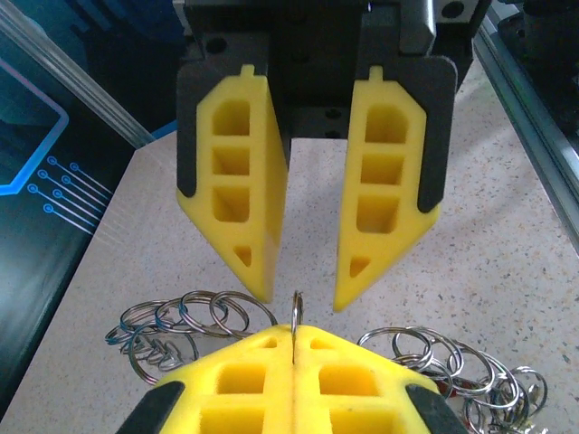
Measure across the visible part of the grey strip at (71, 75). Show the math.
True size ≈ 5.1 cm
Edges: (63, 85), (80, 67)
Size in the image = √((80 − 63)² + (85 − 67)²) = 25 px
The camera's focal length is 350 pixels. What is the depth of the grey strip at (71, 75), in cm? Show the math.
Depth = focal length × true size / size in the image = 350 × 5.1 / 25 = 71.4 cm
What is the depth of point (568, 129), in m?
0.31
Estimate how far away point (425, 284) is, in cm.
29.4
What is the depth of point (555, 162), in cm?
29.8
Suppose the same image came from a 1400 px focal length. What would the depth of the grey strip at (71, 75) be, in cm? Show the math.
Depth = focal length × true size / size in the image = 1400 × 5.1 / 25 = 285.6 cm
